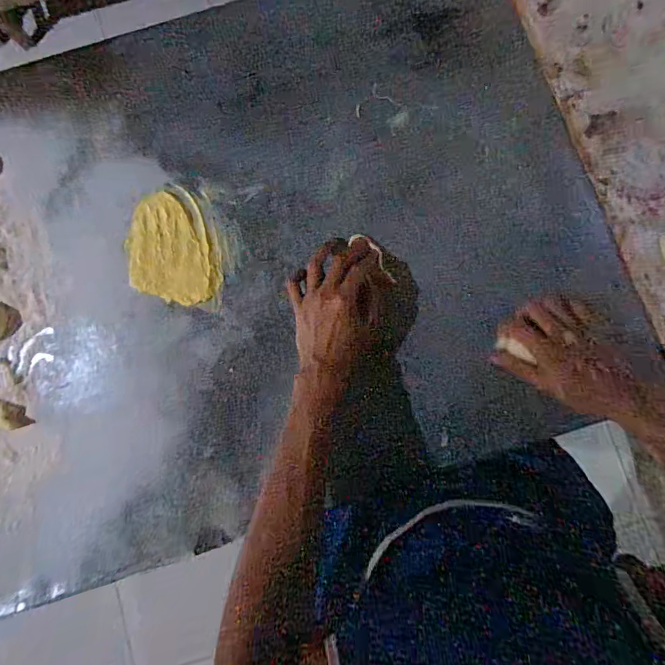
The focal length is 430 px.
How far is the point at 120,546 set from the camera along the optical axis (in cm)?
52.7

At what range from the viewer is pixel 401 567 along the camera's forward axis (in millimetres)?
450

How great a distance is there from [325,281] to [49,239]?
346mm

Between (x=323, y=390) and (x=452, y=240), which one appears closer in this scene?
(x=323, y=390)

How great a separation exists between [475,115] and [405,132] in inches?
3.45

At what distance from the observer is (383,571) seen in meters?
0.447

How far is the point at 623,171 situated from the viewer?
508 millimetres

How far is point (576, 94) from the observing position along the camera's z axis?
0.507 metres

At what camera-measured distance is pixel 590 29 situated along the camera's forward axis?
508 mm

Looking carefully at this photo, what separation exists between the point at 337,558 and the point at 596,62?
638 mm

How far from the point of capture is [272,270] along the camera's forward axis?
0.510 m

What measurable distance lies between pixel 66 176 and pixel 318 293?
349 millimetres

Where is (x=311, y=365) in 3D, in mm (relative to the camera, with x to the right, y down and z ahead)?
(-24, 31, 470)

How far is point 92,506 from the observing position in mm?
524

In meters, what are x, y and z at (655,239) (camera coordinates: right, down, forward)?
(0.373, -0.113, 0.512)

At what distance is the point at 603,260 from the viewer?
1.674 ft

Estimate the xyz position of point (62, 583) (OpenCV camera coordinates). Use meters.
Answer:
(-0.310, 0.280, 0.522)

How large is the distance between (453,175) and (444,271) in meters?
0.122

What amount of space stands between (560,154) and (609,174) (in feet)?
0.198
